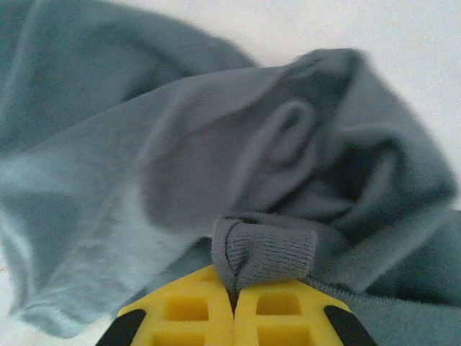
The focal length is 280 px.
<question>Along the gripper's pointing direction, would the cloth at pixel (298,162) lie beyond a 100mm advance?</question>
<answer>no</answer>
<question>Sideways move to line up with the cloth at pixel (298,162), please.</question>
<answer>right by 30mm</answer>
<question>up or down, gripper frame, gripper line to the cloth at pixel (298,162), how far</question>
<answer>up by 18mm</answer>
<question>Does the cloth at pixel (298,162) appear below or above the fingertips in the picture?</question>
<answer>above</answer>
